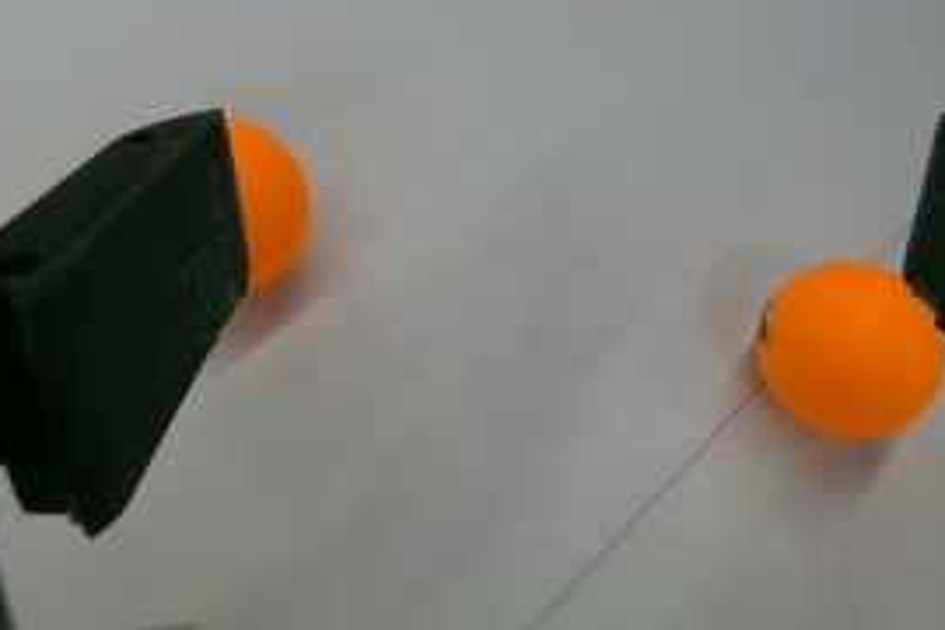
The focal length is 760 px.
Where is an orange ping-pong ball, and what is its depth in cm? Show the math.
Position in the image: (267, 169)
Opposite edges: (263, 129), (283, 268)
Size in pixels = √((283 - 263)² + (268 - 129)²) = 140 px
Real size ≈ 3.1 cm
Depth = focal length × real size / size in pixels = 760 × 3.1 / 140 = 16.8 cm
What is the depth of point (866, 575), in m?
0.166
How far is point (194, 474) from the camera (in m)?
0.156
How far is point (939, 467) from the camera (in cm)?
18.3
